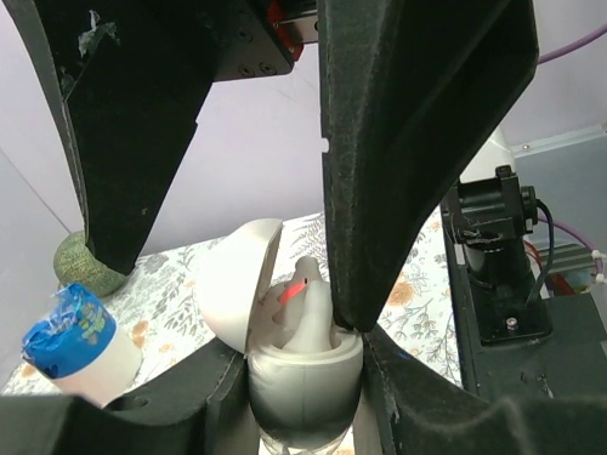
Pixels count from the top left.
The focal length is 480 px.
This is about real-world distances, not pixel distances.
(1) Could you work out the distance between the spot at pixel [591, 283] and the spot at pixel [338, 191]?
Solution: approximately 50.0 centimetres
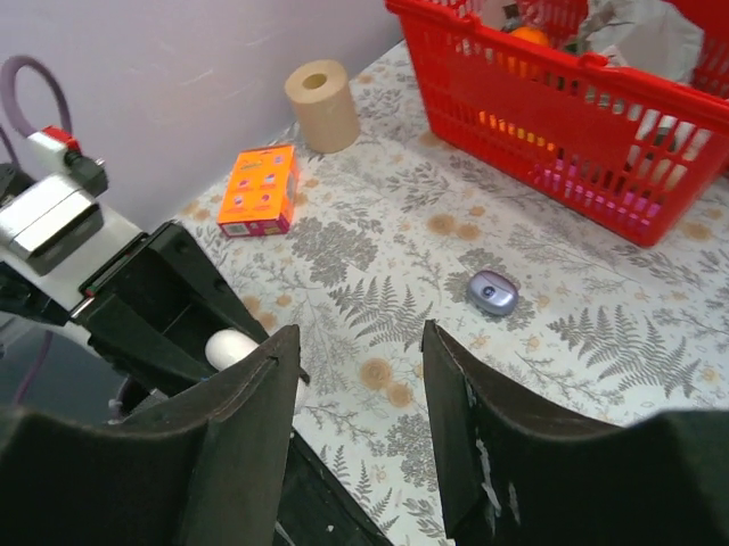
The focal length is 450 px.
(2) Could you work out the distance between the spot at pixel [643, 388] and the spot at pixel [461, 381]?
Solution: approximately 48.4 centimetres
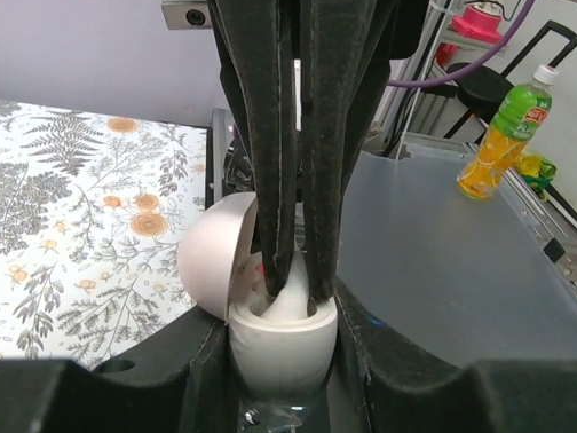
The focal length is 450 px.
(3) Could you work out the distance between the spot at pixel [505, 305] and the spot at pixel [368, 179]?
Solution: approximately 27.3 centimetres
